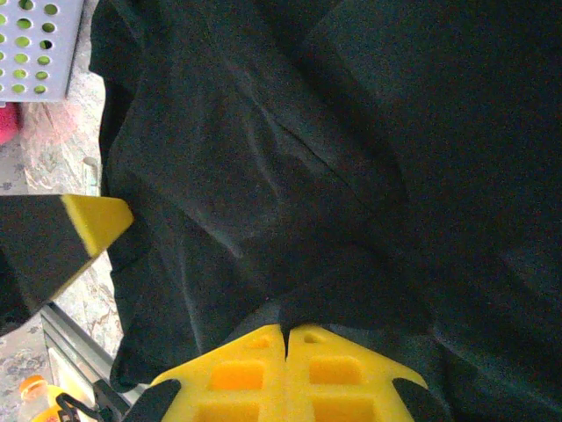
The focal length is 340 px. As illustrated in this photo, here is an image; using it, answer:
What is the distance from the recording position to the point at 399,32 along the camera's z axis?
11.3 cm

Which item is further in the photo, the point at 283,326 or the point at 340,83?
the point at 340,83

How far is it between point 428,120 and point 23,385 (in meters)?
0.645

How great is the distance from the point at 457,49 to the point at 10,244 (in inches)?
7.83

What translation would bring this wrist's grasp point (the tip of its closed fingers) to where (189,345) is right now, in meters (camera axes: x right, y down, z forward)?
(-0.064, 0.055, 0.138)

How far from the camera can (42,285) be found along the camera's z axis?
0.529 ft

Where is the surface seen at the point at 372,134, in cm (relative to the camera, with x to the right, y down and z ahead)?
(3.3, -2.8, 12.7)

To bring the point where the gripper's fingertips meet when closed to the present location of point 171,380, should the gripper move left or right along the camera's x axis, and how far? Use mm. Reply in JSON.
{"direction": "left", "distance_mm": 22}

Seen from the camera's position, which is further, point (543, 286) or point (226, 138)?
point (226, 138)

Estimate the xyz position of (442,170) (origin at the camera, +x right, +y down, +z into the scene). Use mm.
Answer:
(54, -14, 114)

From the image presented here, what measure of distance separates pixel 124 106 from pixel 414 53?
19.7 cm

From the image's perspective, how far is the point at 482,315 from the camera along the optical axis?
0.116 meters

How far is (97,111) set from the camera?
281 millimetres

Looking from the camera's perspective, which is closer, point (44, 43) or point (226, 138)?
point (226, 138)

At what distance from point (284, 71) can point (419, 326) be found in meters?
0.110

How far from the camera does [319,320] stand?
0.353 ft

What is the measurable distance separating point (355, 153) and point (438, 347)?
80 millimetres

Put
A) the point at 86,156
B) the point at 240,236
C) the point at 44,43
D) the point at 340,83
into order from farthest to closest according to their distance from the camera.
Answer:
the point at 86,156 → the point at 44,43 → the point at 240,236 → the point at 340,83

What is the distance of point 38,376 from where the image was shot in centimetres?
50.8

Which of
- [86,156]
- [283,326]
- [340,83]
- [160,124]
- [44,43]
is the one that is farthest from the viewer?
[86,156]

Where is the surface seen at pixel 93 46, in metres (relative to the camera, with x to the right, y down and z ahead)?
(-0.124, -0.109, 0.224)

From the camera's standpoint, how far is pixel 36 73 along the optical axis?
0.279 metres

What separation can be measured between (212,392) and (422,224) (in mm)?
92

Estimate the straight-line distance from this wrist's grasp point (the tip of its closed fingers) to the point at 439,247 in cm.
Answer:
6.5

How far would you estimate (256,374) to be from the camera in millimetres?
71

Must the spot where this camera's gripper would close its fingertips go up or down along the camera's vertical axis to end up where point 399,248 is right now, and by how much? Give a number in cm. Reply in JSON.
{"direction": "up", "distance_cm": 2.2}

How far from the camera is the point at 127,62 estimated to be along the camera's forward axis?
223mm
